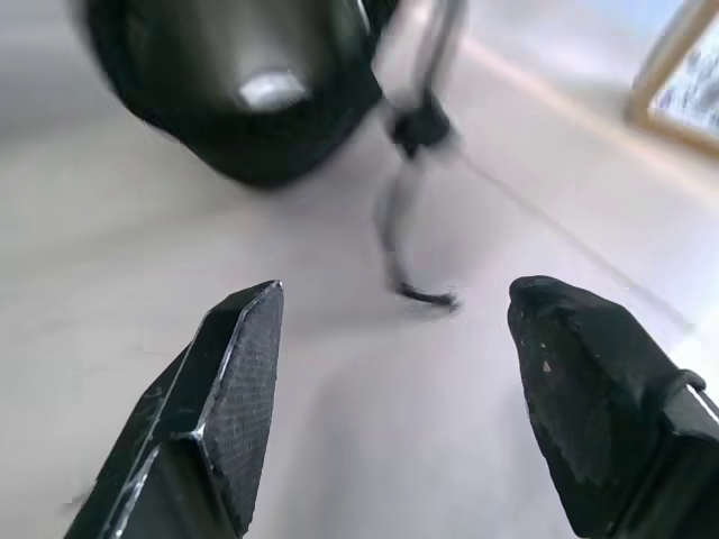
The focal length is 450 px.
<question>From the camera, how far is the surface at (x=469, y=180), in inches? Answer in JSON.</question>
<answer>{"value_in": 8.1}</answer>
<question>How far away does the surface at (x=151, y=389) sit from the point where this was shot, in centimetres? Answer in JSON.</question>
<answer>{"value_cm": 6.4}</answer>
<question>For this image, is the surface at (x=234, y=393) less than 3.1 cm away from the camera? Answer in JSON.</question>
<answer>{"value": false}</answer>
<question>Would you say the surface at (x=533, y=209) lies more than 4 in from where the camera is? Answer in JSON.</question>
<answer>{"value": true}</answer>
